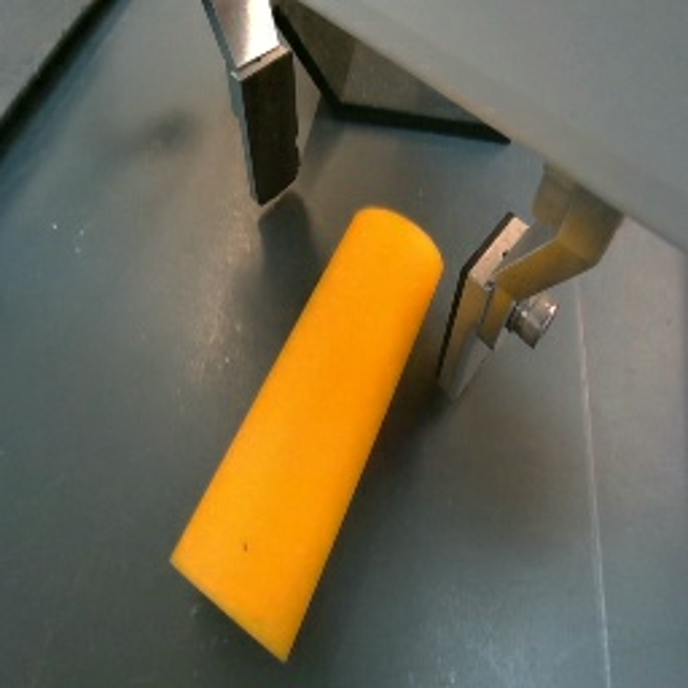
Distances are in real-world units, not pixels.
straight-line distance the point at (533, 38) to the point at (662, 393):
12.0 cm
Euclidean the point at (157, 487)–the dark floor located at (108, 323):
5.4 cm
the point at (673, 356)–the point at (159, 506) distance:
16.9 cm
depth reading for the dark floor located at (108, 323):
15.2 cm
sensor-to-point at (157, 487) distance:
12.6 cm
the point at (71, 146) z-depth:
19.4 cm
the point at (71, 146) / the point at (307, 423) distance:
16.8 cm
